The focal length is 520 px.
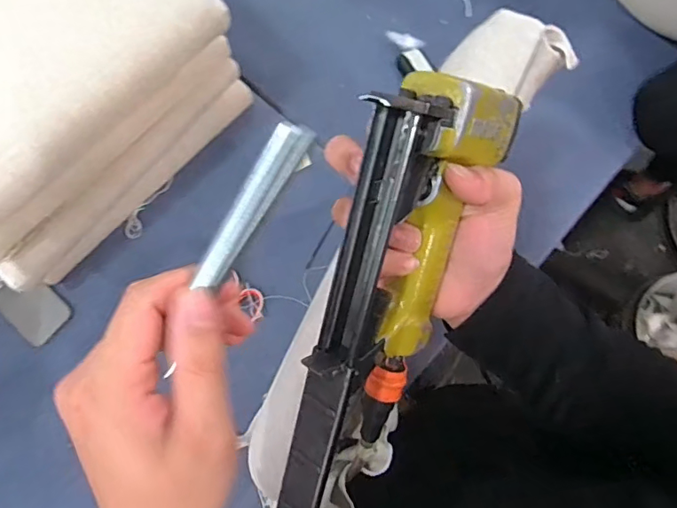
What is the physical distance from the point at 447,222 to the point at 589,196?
0.676 meters

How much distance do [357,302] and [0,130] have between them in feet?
1.525

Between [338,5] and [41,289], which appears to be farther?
[338,5]

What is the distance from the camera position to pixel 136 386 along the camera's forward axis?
0.712 ft

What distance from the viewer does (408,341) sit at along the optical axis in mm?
324

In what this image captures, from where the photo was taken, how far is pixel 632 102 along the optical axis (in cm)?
86.8

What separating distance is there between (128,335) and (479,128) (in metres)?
0.200

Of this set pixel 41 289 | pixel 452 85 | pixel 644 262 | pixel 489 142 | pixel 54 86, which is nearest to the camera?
pixel 452 85

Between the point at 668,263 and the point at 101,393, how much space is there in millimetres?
1738

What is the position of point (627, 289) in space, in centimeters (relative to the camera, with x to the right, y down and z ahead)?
(87.2, 11.0, 156.7)

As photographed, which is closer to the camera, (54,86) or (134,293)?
(134,293)

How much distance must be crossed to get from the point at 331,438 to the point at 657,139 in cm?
115.1

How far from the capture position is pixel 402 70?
3.037ft

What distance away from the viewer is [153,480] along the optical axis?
21.3cm

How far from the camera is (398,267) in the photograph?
311mm

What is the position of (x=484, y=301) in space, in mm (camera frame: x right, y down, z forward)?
(99, 33, 350)

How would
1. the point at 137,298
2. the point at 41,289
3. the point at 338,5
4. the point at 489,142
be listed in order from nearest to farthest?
the point at 137,298 < the point at 489,142 < the point at 41,289 < the point at 338,5

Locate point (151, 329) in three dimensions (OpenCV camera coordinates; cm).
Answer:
(-8.3, 3.4, 22.6)

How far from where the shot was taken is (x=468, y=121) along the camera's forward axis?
26.1 cm

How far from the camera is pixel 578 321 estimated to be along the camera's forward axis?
373mm

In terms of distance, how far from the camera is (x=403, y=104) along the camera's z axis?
0.233 meters

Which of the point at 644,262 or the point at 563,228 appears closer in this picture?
the point at 563,228

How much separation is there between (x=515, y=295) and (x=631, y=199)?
1437mm
